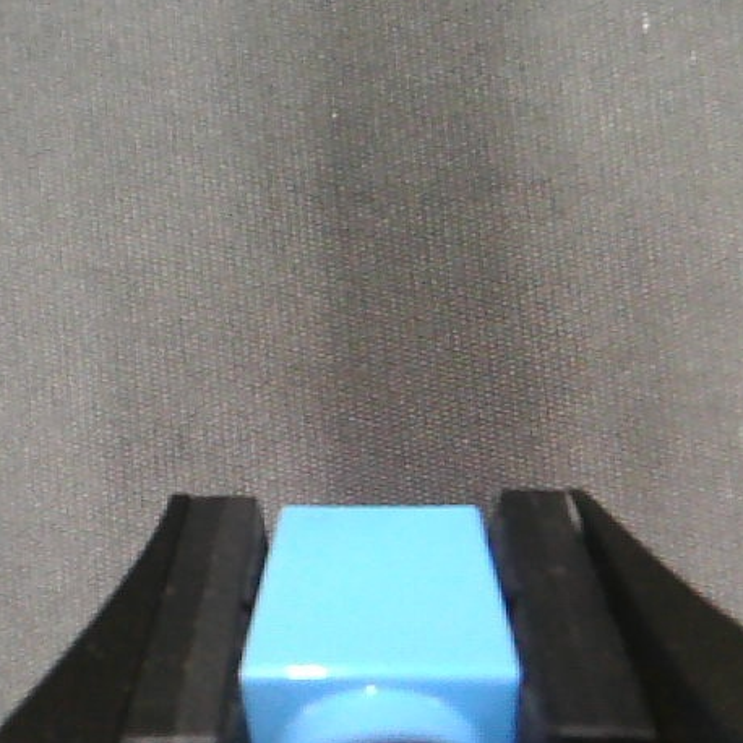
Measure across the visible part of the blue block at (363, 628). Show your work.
Actual size ≈ 2.6 cm
Endpoints: (250, 628), (508, 628)
Size in pixels = 508 − 250 = 258 px
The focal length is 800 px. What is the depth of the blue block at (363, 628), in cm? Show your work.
Depth = focal length × actual size ÷ size in pixels = 800 × 2.6 ÷ 258 = 8.1 cm
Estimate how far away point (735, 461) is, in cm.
21.9
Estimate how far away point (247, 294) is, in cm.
22.6
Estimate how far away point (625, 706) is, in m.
0.07
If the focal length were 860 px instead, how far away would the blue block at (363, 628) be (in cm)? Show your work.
Depth = focal length × actual size ÷ size in pixels = 860 × 2.6 ÷ 258 = 8.7 cm
